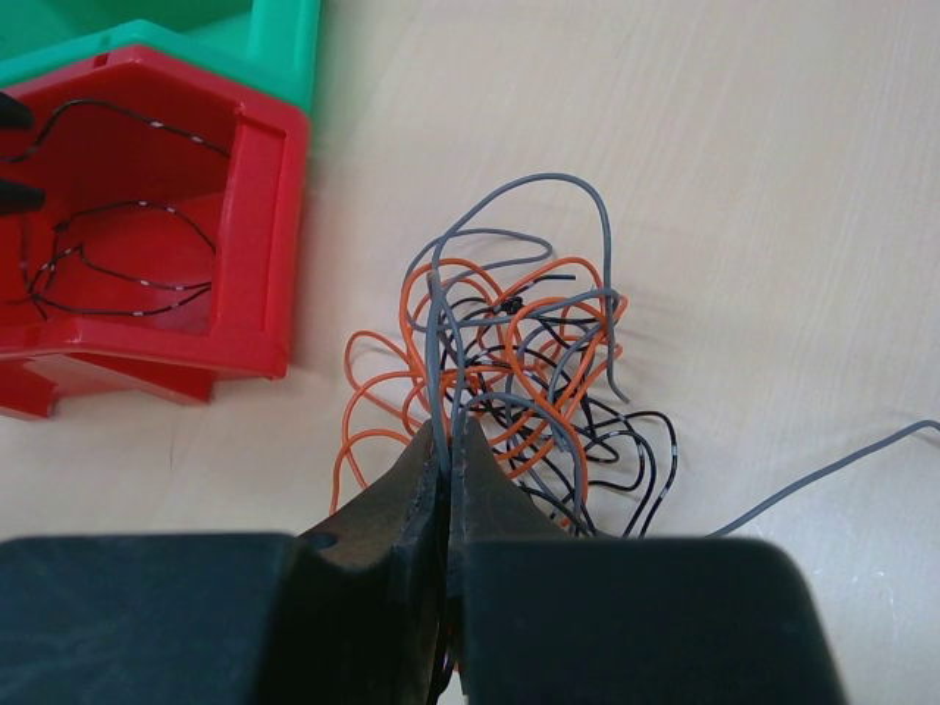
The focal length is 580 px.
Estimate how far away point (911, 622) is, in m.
0.160
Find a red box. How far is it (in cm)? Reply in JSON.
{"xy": [103, 157], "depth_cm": 27.4}
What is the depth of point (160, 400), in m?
0.262
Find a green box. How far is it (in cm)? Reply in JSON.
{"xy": [259, 43], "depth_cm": 24.9}
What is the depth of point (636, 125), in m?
0.238
